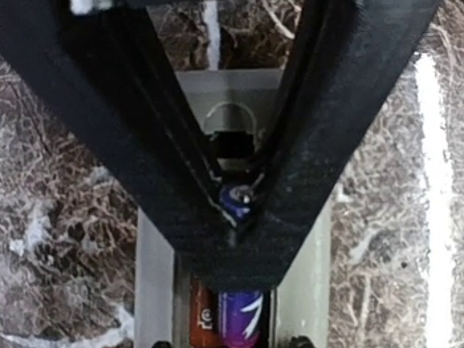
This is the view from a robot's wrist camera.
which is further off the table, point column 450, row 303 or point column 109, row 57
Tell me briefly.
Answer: Point column 109, row 57 is higher.
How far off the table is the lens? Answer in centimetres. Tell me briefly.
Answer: It's 12.7 centimetres up.
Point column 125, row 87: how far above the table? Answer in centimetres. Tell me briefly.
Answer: Its height is 6.9 centimetres.
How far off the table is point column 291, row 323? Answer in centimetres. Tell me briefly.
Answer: It's 1.9 centimetres up.
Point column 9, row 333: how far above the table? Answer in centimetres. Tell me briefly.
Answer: Its height is 0.0 centimetres.
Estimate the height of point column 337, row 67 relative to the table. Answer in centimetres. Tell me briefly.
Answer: It's 7.4 centimetres up.
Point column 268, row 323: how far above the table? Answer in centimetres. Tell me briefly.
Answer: It's 2.0 centimetres up.
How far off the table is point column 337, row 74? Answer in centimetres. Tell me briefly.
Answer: It's 7.3 centimetres up.
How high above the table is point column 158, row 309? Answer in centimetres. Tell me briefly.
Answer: It's 1.9 centimetres up.
